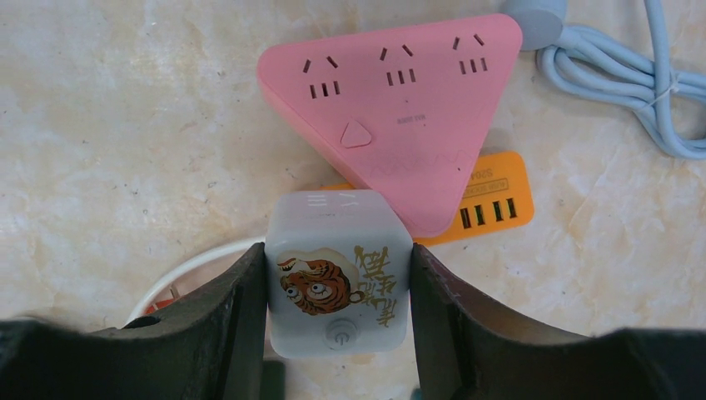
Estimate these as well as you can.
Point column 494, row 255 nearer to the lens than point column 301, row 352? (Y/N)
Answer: N
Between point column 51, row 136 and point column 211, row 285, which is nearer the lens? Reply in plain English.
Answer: Point column 211, row 285 is closer.
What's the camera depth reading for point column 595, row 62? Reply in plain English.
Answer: Depth: 22.7 cm.
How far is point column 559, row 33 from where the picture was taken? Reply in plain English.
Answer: Approximately 21.0 cm.
